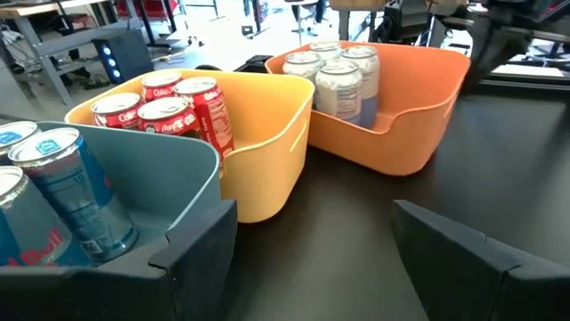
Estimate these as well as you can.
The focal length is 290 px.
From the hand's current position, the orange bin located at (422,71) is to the right.
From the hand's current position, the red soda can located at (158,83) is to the left.
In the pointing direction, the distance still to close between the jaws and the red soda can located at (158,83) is 30 centimeters.
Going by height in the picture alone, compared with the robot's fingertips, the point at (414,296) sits lower.
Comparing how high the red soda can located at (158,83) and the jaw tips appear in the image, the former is higher.
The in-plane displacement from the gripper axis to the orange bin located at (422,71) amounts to 20 centimeters to the right and 4 centimeters up.
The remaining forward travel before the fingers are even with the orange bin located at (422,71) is 37 centimeters.
